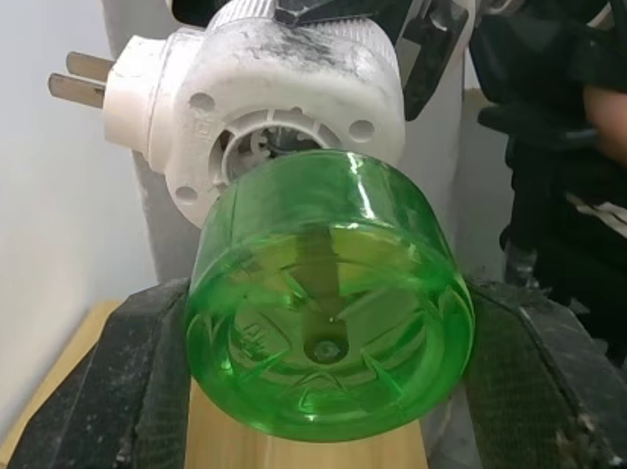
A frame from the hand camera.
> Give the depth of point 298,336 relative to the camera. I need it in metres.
approx. 0.091 metres
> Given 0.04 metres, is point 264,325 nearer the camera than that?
no
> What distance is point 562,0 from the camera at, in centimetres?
approx. 31.1 centimetres
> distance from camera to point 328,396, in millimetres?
approx. 97 millimetres
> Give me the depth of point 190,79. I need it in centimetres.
approx. 12.3 centimetres
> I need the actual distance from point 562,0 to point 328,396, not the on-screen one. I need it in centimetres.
approx. 28.5 centimetres
